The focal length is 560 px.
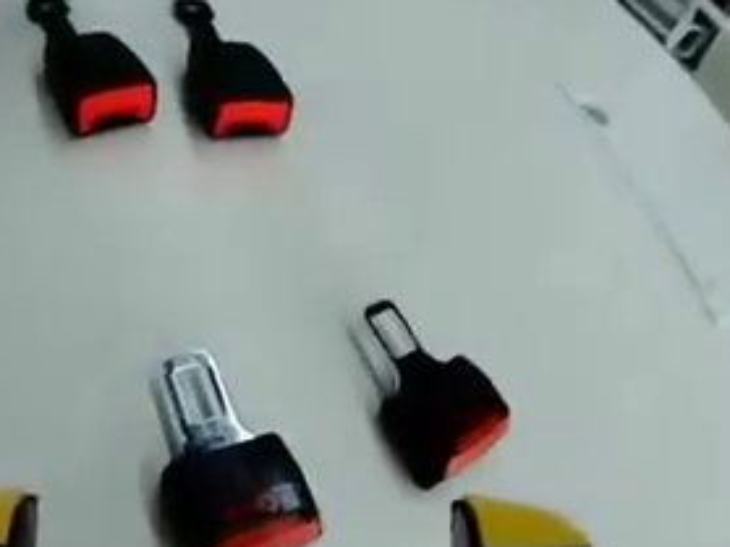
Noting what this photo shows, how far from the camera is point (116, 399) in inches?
7.84

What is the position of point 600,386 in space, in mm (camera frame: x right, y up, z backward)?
(150, -68, -319)

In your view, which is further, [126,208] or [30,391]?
[126,208]

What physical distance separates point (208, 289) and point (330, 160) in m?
0.122

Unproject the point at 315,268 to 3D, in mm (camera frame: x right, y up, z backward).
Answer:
(-25, 3, -276)

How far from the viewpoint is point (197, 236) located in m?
0.258

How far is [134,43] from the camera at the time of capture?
0.322 meters

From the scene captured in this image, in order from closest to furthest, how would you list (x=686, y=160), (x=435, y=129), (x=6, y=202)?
(x=6, y=202), (x=435, y=129), (x=686, y=160)

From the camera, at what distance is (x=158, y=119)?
0.290 m

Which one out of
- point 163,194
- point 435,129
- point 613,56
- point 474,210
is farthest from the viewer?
point 613,56

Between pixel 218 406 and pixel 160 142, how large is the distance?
0.154m

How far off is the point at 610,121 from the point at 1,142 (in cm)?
57.3

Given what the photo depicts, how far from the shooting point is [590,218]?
16.41 inches

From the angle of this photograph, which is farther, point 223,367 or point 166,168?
point 166,168

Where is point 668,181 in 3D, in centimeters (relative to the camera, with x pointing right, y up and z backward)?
(34.4, 9.4, -54.2)

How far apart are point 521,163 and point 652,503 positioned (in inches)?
10.29

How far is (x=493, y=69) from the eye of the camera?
0.496 metres

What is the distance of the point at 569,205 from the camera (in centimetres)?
41.2

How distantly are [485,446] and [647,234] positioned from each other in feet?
1.029

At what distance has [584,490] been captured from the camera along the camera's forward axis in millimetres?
273

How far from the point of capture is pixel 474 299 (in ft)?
1.023

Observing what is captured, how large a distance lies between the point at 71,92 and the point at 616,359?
0.363m

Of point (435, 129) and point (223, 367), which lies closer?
point (223, 367)
